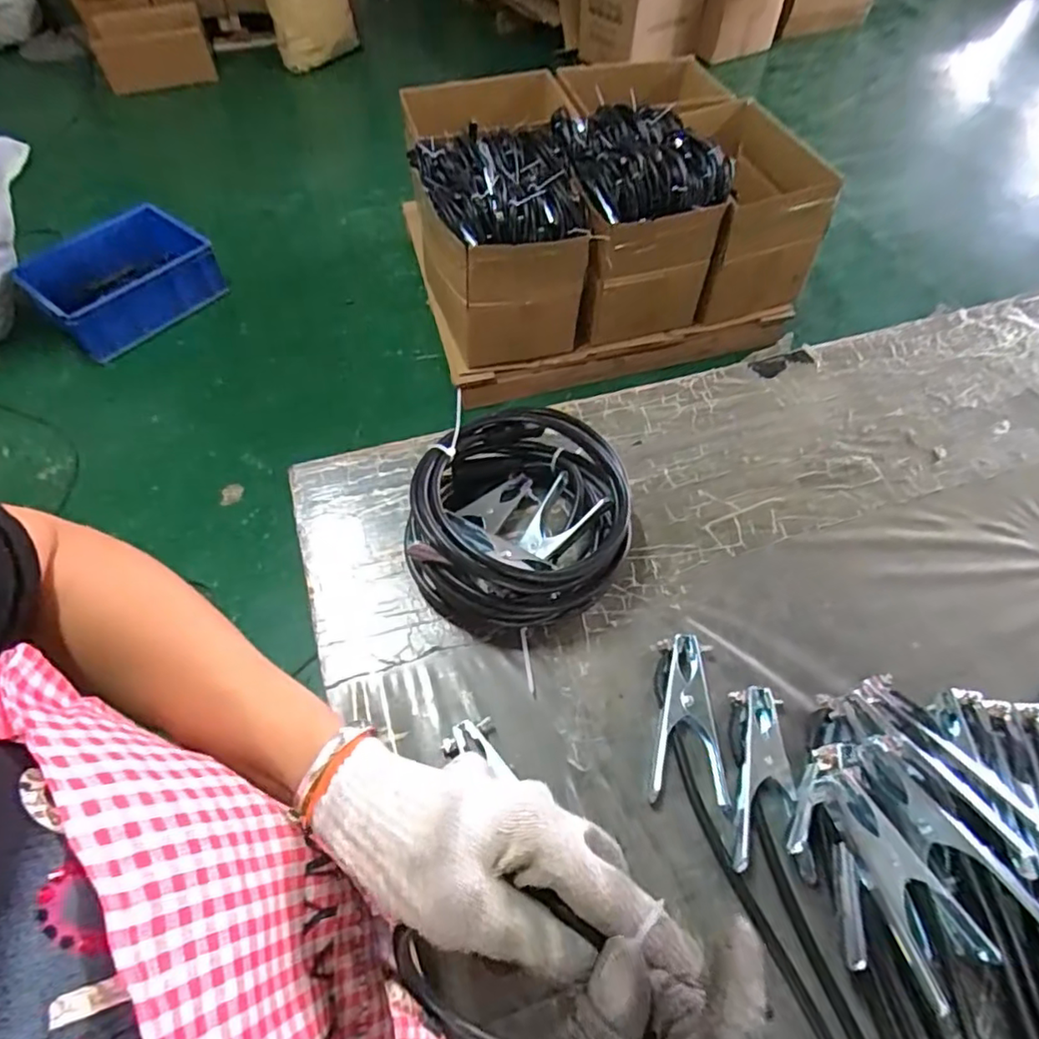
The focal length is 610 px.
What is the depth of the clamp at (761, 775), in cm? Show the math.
Opposite edges: (742, 690), (746, 871)
Actual size: about 14.0 cm
Size in the image = sqrt((746 - 742)^2 + (871 - 690)^2) = 181 px
Distance from the camera = focal length * actual size / size in the image = 610 * 14.0 / 181 = 47.2 cm
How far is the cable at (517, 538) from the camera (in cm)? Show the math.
Opposite edges: (517, 409), (517, 635)
Actual size: about 20.8 cm
Size in the image = 635 - 409 = 226 px
Distance from the camera = focal length * actual size / size in the image = 610 * 20.8 / 226 = 56.1 cm
